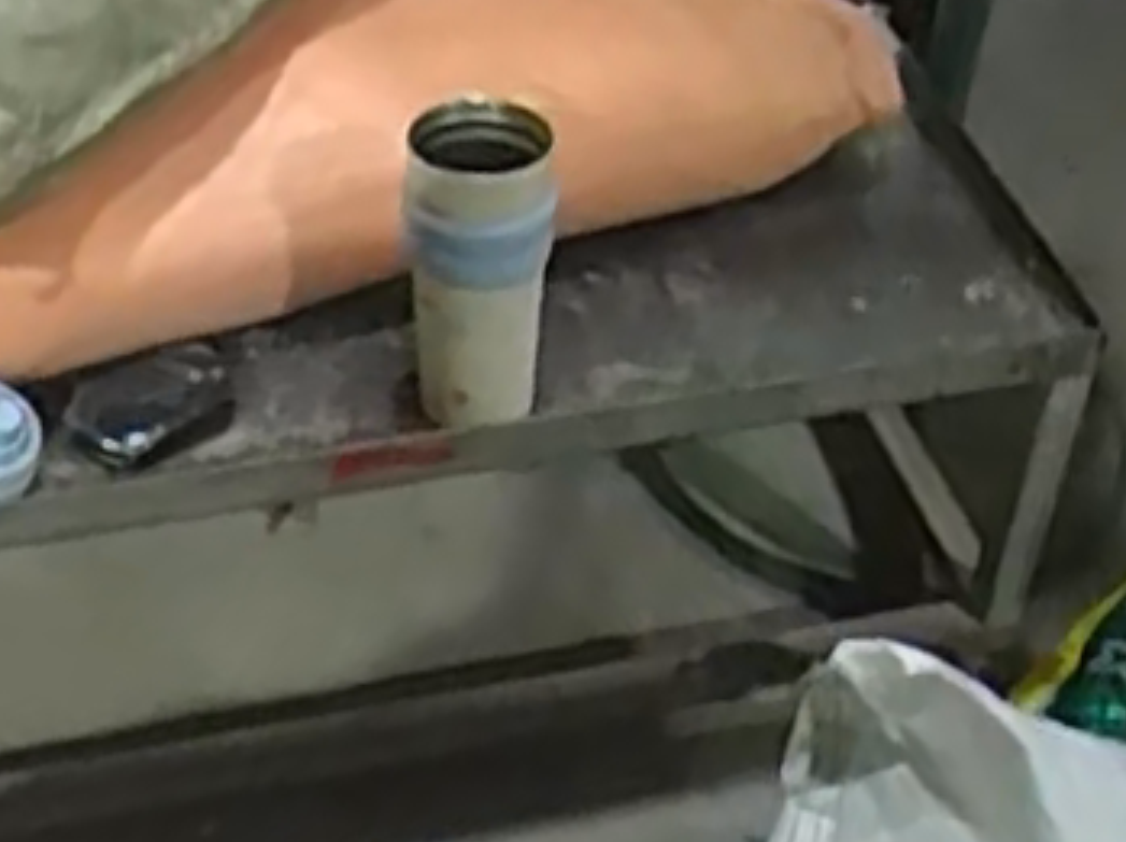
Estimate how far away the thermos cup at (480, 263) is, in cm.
111.5
